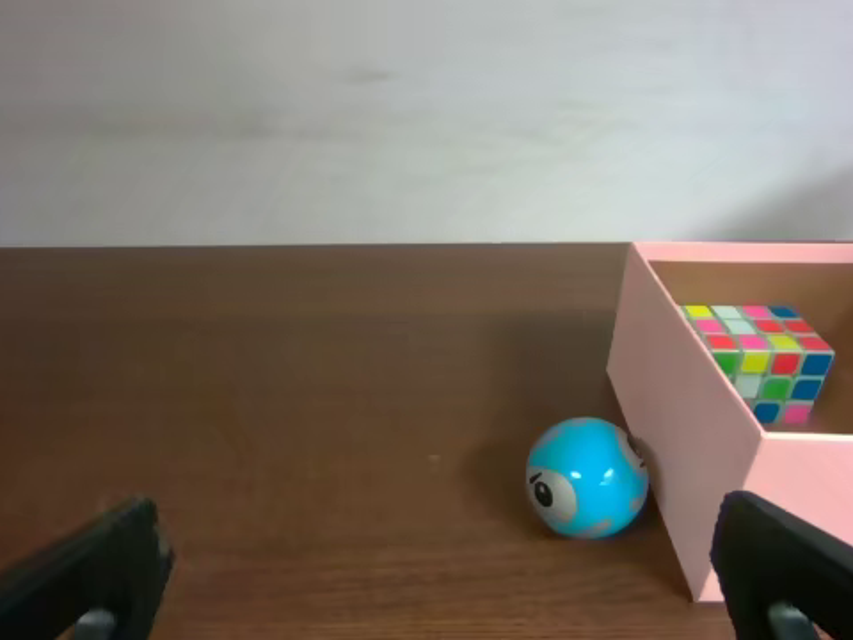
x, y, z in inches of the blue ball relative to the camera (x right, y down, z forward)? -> 2.6, 2.9, 10.4
